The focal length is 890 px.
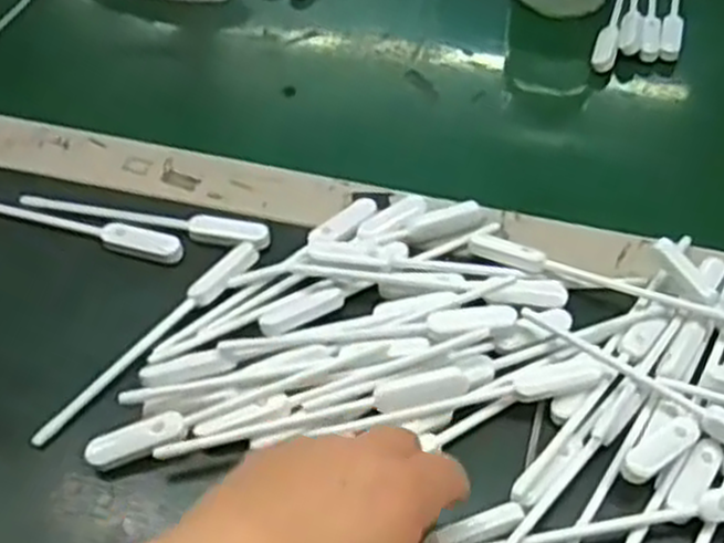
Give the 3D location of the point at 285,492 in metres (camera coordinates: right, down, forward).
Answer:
(-0.024, 0.071, 0.289)

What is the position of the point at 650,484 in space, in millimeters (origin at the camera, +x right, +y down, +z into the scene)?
(131, 97, 389)

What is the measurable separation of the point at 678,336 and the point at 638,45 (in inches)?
9.98

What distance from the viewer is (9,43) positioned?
708 mm

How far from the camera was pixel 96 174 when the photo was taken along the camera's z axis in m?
0.544

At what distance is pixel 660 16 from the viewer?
2.081 feet

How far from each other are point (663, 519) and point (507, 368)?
103mm

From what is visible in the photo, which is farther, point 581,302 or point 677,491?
point 581,302

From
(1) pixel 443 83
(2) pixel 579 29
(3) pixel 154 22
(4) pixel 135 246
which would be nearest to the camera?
(4) pixel 135 246

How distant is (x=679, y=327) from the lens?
43.3 centimetres

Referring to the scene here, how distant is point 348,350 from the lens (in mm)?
431

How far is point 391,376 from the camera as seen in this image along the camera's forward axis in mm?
418

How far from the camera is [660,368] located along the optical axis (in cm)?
42.2

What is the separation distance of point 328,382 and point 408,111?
9.77 inches

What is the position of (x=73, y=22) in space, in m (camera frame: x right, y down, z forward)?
(-0.216, -0.188, 0.714)

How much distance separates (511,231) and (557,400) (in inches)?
4.70

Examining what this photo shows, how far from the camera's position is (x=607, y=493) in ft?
1.282

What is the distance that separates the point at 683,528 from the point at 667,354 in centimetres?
8.8

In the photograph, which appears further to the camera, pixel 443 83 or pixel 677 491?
pixel 443 83

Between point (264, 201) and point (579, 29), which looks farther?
point (579, 29)

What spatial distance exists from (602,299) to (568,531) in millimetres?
135

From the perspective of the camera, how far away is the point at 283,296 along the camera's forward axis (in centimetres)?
47.1

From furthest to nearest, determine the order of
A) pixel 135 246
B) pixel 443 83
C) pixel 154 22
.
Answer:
pixel 154 22 > pixel 443 83 > pixel 135 246
